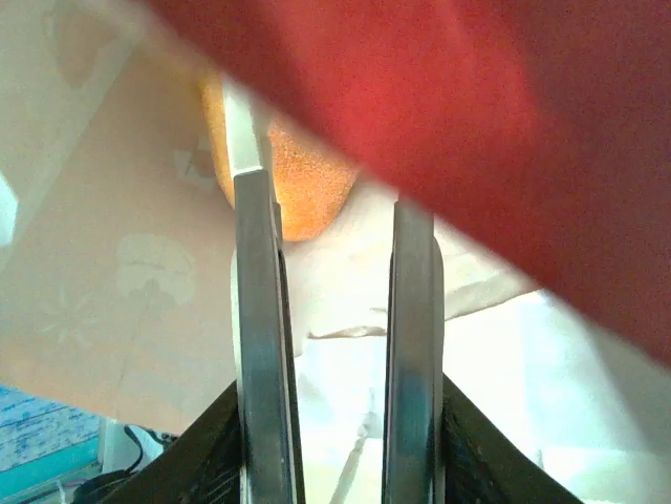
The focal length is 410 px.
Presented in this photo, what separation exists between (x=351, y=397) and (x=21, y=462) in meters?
0.635

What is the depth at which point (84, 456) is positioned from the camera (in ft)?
2.200

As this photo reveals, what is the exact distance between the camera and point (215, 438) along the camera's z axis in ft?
0.209

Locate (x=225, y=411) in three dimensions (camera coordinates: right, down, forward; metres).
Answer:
(-0.019, 0.028, 0.070)

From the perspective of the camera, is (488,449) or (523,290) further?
(523,290)

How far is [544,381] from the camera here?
0.215m

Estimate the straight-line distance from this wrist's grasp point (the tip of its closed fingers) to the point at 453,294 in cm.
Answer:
15.6

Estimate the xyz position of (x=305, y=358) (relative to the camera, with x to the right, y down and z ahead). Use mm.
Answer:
(-18, 65, 247)

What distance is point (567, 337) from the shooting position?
0.205 m

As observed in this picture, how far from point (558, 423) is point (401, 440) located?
0.616 feet

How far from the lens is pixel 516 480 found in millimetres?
53

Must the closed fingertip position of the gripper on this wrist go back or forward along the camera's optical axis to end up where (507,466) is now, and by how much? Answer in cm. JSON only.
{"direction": "back", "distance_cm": 4.0}

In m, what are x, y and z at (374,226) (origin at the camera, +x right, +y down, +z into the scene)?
(0.020, -0.012, 0.215)

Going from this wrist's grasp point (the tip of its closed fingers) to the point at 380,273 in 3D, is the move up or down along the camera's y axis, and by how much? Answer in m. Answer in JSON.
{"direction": "up", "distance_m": 0.020}

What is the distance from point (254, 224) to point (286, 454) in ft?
0.135

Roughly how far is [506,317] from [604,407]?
0.060 metres

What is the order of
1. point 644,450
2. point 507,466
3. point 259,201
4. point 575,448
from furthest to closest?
point 575,448 > point 644,450 > point 259,201 > point 507,466

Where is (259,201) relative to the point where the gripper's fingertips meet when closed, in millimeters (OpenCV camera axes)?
(-16, -42, -16)

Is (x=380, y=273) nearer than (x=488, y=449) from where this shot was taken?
No

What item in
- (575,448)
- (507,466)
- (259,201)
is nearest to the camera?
(507,466)

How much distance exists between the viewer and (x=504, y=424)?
0.230m

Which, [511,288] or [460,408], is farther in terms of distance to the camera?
[511,288]

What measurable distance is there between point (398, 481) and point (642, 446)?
0.186 metres

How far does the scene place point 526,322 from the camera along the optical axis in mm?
218

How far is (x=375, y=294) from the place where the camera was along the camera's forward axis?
8.92 inches

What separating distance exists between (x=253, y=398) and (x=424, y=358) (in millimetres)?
30

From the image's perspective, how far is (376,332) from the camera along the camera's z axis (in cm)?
23.8
